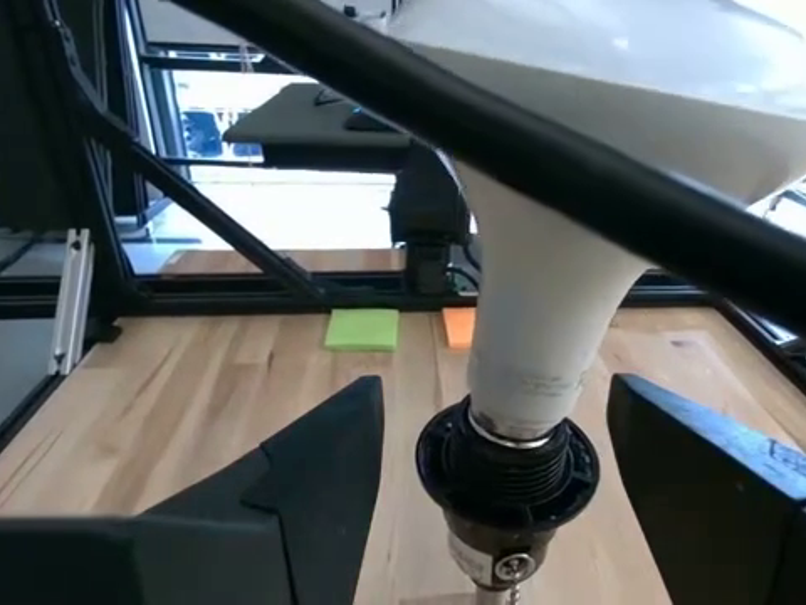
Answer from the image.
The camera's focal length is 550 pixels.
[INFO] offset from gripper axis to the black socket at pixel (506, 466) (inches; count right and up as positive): [+0.2, -1.3]
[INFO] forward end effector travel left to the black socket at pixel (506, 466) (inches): 0.8
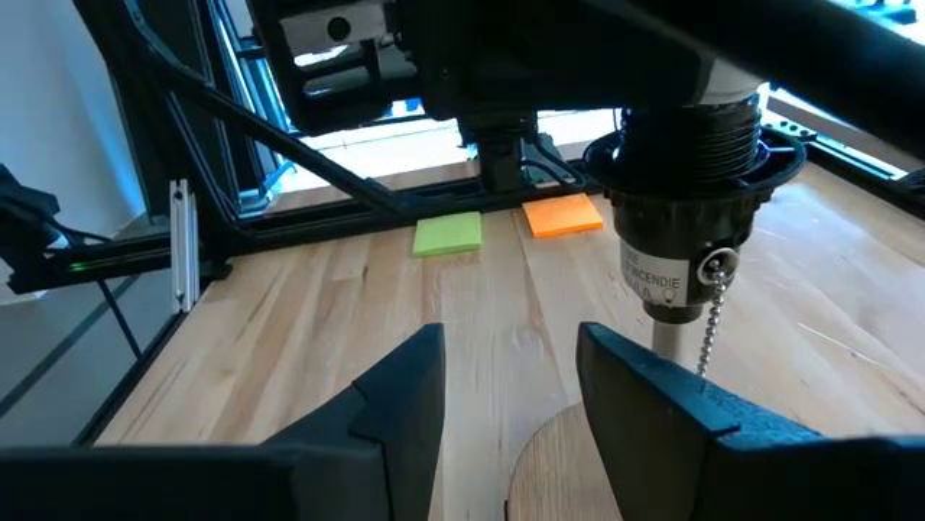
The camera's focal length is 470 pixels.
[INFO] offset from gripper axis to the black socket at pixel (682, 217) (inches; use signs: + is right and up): [+2.4, +0.6]
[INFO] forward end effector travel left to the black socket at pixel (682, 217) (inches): 2.2
